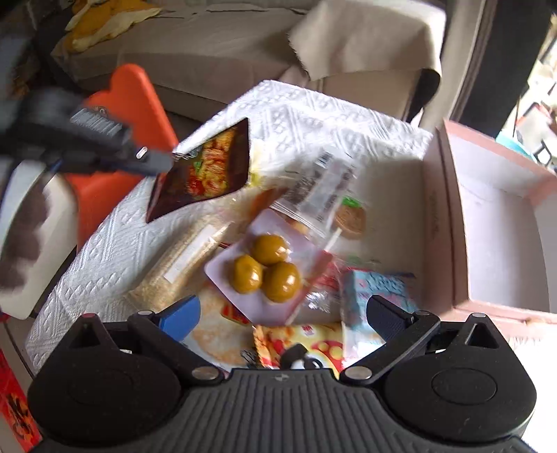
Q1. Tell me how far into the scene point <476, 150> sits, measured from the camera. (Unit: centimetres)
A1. 22.3 centimetres

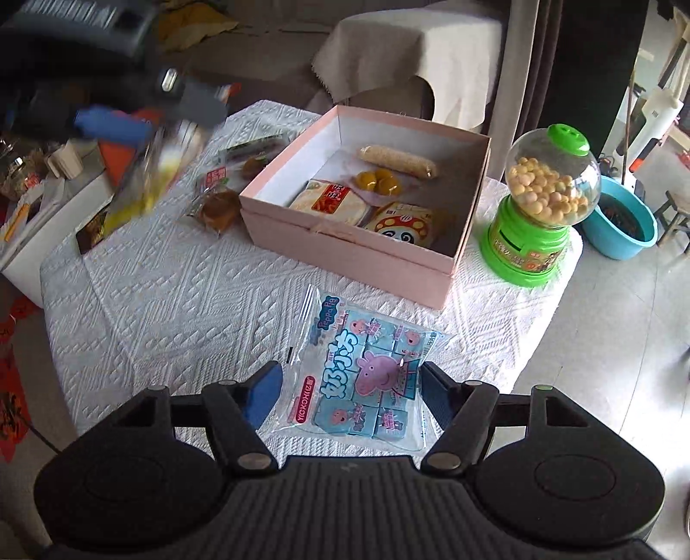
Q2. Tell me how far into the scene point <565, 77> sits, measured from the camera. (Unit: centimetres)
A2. 61.6 centimetres

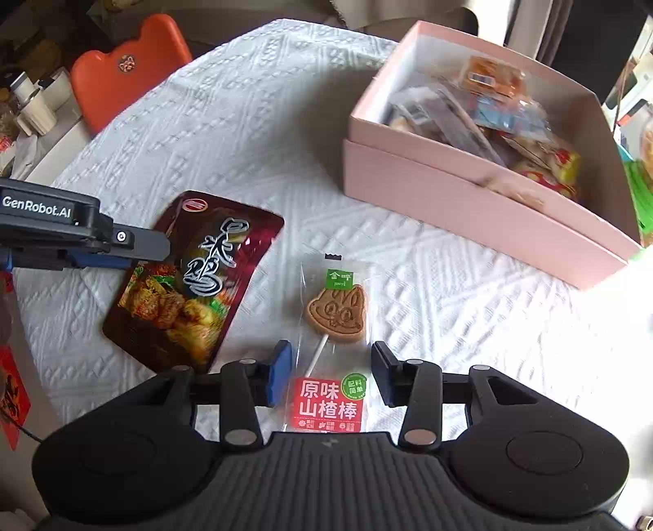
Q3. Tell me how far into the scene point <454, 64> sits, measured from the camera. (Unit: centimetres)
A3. 23.7 centimetres

